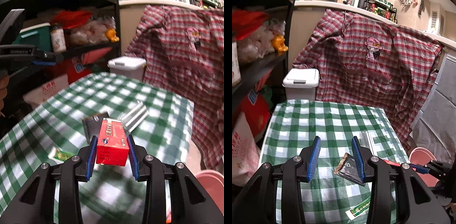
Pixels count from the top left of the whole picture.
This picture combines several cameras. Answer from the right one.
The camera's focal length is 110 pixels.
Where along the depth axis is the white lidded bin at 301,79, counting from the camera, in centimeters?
49.6 cm.

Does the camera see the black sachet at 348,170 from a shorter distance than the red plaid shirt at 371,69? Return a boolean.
True

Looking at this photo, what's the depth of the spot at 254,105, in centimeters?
33.5 cm.

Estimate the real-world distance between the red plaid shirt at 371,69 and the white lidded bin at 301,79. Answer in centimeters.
41.5 cm.

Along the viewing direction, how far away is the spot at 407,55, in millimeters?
436 mm.

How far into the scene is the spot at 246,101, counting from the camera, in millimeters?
282 mm.

